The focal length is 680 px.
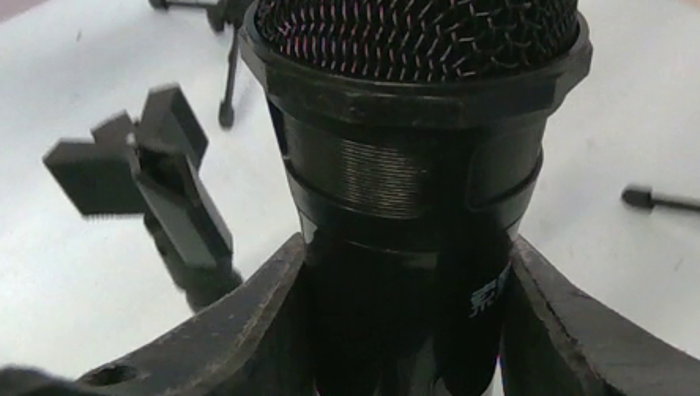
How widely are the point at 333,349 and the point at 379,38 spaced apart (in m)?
0.061

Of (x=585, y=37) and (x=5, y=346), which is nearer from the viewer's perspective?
(x=585, y=37)

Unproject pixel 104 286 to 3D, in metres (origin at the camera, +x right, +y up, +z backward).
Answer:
(-0.164, -0.059, -0.478)

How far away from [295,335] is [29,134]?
562 mm

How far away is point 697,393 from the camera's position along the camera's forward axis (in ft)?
0.199

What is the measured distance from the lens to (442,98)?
0.086m

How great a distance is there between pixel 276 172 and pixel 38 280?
179 mm

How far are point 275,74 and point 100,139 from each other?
0.515ft

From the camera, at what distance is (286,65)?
93 mm

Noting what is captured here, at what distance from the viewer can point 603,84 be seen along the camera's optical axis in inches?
20.71

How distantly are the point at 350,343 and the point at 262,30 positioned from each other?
0.182 ft

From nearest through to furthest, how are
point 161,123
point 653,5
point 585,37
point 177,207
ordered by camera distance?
1. point 585,37
2. point 177,207
3. point 161,123
4. point 653,5

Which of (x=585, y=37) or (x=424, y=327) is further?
(x=424, y=327)

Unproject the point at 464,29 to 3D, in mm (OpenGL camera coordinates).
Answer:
(15, 21, -85)

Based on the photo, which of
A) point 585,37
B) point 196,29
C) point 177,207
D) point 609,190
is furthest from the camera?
point 196,29

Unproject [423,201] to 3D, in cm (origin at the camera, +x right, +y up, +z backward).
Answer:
(1.1, 0.0, -9.9)

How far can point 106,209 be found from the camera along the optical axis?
0.785 ft

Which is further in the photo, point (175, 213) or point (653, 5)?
point (653, 5)

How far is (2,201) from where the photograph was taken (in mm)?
546

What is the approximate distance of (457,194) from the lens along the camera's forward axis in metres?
0.098

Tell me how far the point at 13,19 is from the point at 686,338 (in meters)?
0.683

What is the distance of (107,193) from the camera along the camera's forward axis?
234 millimetres

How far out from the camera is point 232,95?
0.572 m
